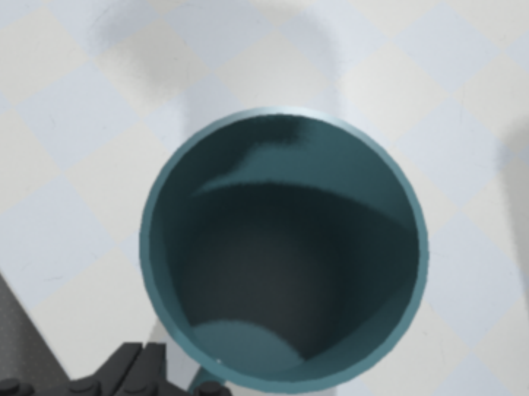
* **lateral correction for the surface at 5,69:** left
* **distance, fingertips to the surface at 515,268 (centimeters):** 21.8
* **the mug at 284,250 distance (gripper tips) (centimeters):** 13.8
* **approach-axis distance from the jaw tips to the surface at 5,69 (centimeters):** 17.0
